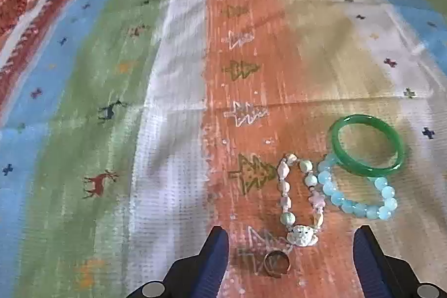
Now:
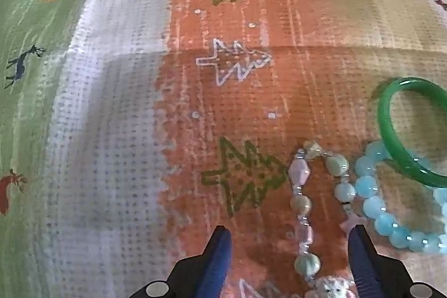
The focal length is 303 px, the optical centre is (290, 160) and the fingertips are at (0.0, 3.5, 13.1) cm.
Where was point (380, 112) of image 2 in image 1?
[333, 137]
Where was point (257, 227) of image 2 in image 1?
[259, 200]
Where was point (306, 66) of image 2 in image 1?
[288, 114]
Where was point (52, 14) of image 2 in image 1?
[126, 82]
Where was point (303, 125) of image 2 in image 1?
[287, 147]
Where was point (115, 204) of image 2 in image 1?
[177, 187]
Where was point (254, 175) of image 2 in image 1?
[258, 173]
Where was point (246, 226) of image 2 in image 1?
[253, 199]
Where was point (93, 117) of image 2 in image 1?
[164, 142]
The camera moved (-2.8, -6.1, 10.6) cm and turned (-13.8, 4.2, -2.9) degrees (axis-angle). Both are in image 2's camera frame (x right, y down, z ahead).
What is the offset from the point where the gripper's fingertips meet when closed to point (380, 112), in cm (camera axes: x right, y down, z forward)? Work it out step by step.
In image 1: (333, 137)
Lens distortion: small
Corrected for the turn = (333, 137) rotated by (13.8, -4.2, 2.9) degrees = (315, 63)
Disparity in x = 315 - 380 = -65 px
Pixels from centre = 315 - 290 = 25 px
Depth = (focal length * move right - pixels from centre * move ahead) / disparity = (303 * (-2.8) - 25 * 10.6) / (-65) = (-848.4 - 265) / (-65) = -1113.4 / (-65) = 17.1 cm
Right of the camera ≈ 5.3 cm
Down from the camera ≈ -2.9 cm
Offset = (right, down, depth) - fingertips = (5.3, -2.9, 17.1) - (0.0, 3.5, 13.1) = (5.3, -6.4, 4.0) cm
If I closed now, would that point be between the fingertips? no
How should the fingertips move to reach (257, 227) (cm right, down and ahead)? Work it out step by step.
In image 1: (259, 200)
Lens distortion: small
Corrected for the turn = (259, 200) rotated by (13.8, -4.2, 2.9) degrees = (236, 124)
Disparity in y = 124 - 227 = -103 px
Pixels from centre = 124 - 160 = -36 px
Depth = (focal length * move down - pixels from centre * move ahead) / disparity = (303 * (-6.1) - (-36) * 10.6) / (-103) = (-1848.3 - (-381.6)) / (-103) = -1466.7 / (-103) = 14.2 cm
Right of the camera = (x - centre x) * depth / focal length = (257 - 290) * 14.2 / 303 = -1.5 cm
Down from the camera = (y - centre y) * depth / focal length = (227 - 160) * 14.2 / 303 = 3.1 cm
Offset = (right, down, depth) - fingertips = (-1.5, 3.1, 14.2) - (0.0, 3.5, 13.1) = (-1.5, -0.4, 1.1) cm
If I closed now, would that point be between the fingertips? maybe
